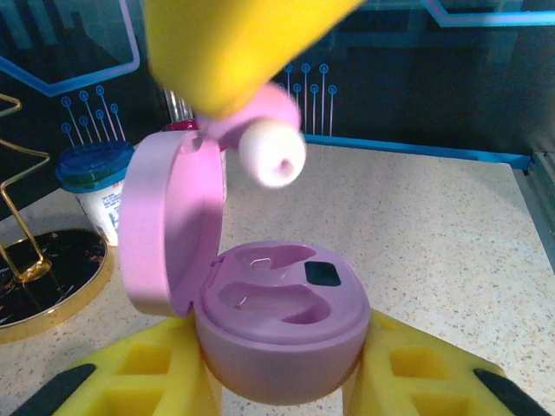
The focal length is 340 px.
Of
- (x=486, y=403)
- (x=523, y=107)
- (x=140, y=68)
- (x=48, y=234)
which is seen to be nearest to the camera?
(x=486, y=403)

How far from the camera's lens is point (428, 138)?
0.645 metres

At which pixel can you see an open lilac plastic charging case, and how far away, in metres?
(277, 299), 0.077 metres

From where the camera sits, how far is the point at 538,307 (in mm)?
315

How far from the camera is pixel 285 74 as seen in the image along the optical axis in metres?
0.681

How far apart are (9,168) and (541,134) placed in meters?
0.857

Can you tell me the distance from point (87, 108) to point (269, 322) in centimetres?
65.8

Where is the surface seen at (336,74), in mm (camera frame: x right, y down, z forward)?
(114, -256, 645)

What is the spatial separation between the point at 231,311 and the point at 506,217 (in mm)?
475

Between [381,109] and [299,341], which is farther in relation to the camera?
[381,109]

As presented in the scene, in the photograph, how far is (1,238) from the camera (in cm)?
45.3

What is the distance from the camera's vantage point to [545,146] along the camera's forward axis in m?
0.583

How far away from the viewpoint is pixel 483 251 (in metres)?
0.383

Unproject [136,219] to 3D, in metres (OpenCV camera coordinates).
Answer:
(-0.027, 0.002, 0.064)

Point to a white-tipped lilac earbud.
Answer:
[270,152]

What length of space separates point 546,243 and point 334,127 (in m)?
0.419

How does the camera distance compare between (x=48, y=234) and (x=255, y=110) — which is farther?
(x=48, y=234)

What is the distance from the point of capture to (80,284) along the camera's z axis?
34.3 cm

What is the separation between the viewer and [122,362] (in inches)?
2.59
